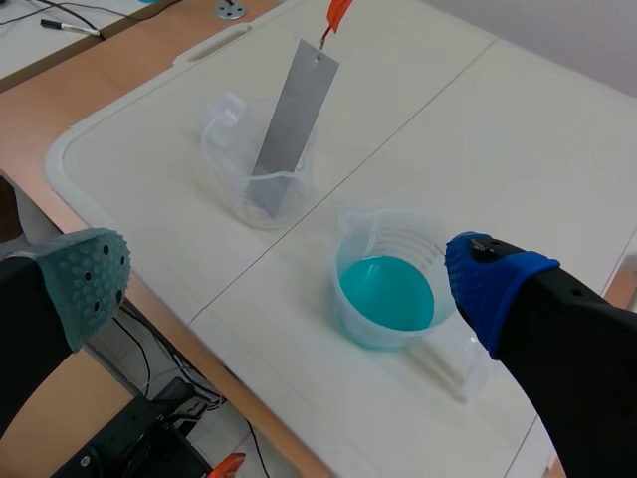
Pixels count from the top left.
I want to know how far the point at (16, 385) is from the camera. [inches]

3.1

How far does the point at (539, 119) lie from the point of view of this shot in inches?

18.8

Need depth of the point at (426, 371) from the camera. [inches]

12.7

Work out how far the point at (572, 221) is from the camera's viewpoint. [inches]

15.9

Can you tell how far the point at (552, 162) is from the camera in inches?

17.5

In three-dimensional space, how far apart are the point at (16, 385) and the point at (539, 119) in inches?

21.5

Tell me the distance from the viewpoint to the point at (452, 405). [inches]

12.2

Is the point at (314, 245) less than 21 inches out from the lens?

yep

